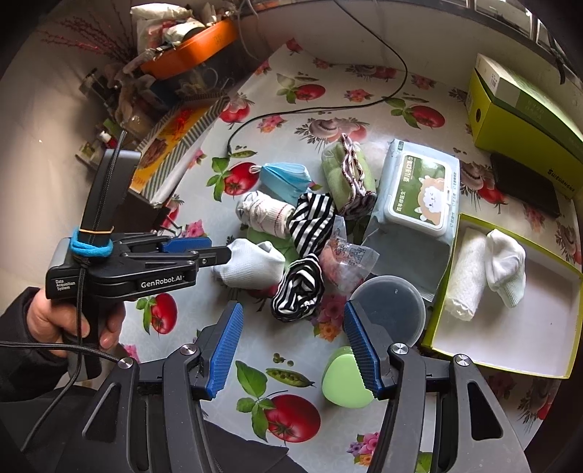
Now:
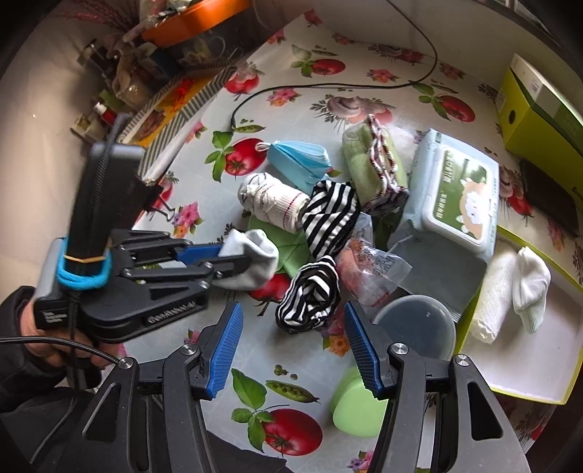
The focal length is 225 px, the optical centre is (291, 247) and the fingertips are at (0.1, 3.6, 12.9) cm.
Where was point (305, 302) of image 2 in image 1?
[295, 293]
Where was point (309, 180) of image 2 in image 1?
[294, 194]
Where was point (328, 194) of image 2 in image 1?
[309, 204]
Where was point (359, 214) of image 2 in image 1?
[335, 217]
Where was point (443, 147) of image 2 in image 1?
[404, 153]
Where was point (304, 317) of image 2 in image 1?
[295, 306]
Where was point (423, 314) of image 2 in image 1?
[392, 292]
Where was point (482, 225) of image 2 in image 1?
[440, 212]
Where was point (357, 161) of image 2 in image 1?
[333, 174]
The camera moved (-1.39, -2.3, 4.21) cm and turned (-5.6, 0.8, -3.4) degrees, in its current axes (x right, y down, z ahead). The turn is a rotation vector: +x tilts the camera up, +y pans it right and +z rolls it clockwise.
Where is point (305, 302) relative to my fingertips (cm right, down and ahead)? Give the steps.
Match in image 1: (295, 293)
Lens distortion: small
Without the rotation = (295, 293) rotated by (5.6, -0.8, 3.4) degrees = (290, 271)
Parallax in y = 271 - 302 = -31 px
Pixels from centre = 271 - 247 = 24 px
Depth = (focal length · move down - pixels from centre · move ahead) / parallax = (225 · (-2.3) - 24 · 4.21) / (-31) = (-517.5 - 101.04) / (-31) = -618.54 / (-31) = 20.0 cm
Right of the camera ≈ 1.4 cm
Down from the camera ≈ 5.0 cm
Offset = (right, down, depth) - fingertips = (1.4, 5.0, 20.0) - (0.1, 3.6, 12.9) = (1.3, 1.4, 7.1) cm
Would closing now pinch that exact spot? no
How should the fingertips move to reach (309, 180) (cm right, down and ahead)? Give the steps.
Match in image 1: (294, 194)
Lens distortion: small
Without the rotation = (294, 194) rotated by (5.6, -0.8, 3.4) degrees = (295, 170)
Parallax in x = 295 - 309 = -14 px
Pixels from centre = 295 - 291 = 4 px
Depth = (focal length · move right - pixels from centre · move ahead) / parallax = (225 · (-1.39) - 4 · 4.21) / (-14) = (-312.75 - 16.84) / (-14) = -329.59 / (-14) = 23.5 cm
Right of the camera ≈ 2.0 cm
Down from the camera ≈ -7.2 cm
Offset = (right, down, depth) - fingertips = (2.0, -7.2, 23.5) - (0.1, 3.6, 12.9) = (1.9, -10.8, 10.6) cm
Would closing now pinch that exact spot? no
